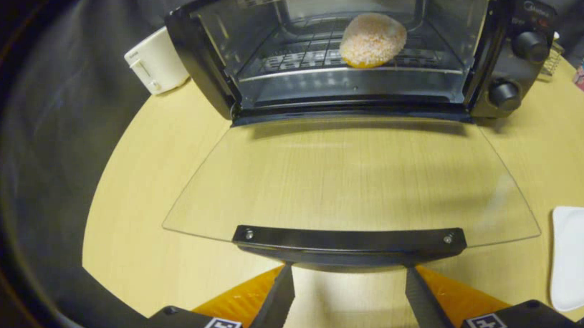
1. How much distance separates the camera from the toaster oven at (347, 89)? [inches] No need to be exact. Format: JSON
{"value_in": 10}
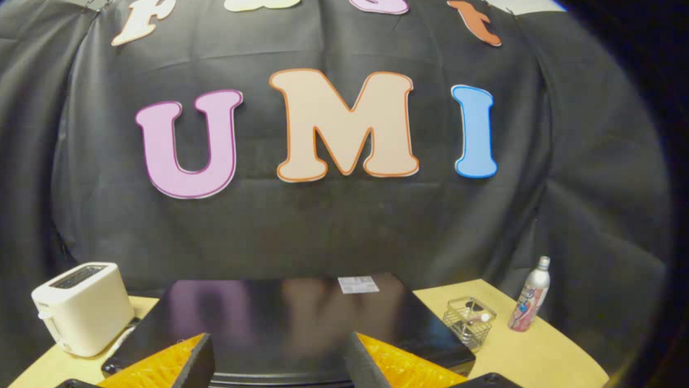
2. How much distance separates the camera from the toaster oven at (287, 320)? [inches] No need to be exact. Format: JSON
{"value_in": 10}
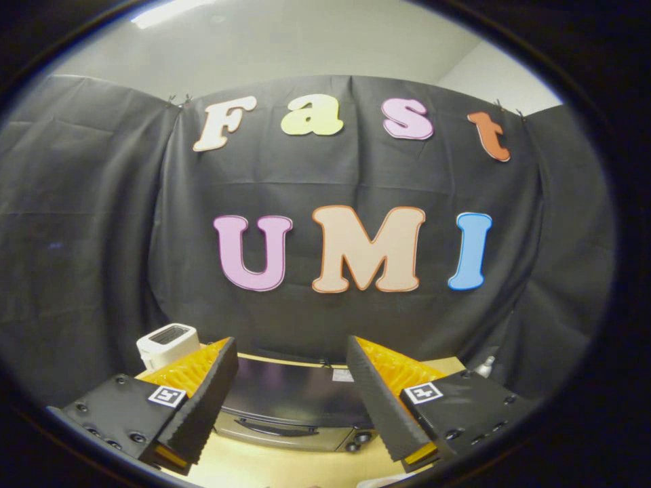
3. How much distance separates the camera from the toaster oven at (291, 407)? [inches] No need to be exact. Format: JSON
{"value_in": 12}
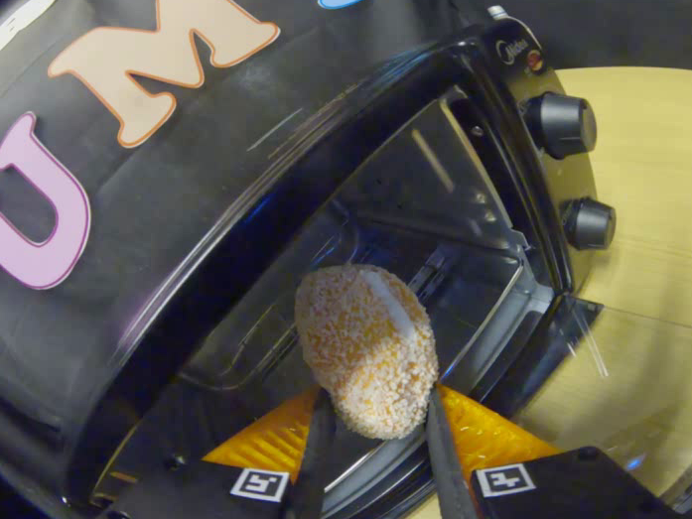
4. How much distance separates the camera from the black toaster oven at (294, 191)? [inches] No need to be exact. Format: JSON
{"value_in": 3}
